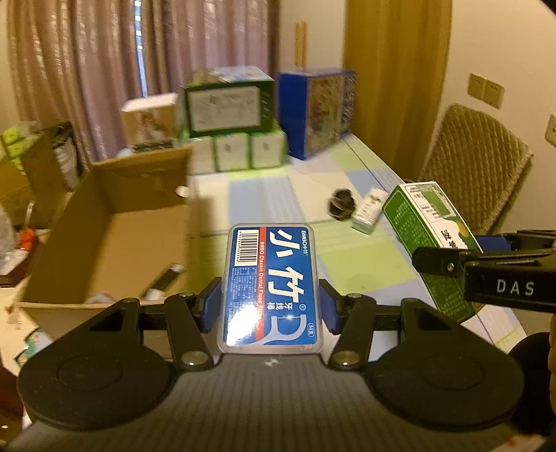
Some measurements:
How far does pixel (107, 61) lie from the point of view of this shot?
It's 1105 millimetres away.
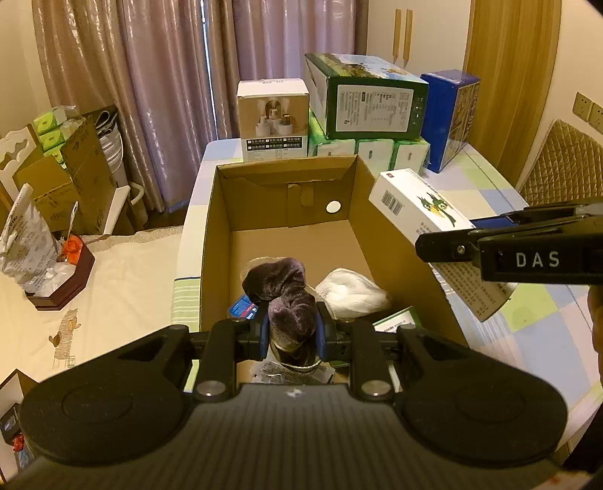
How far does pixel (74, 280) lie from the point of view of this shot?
It's 670 millimetres away.
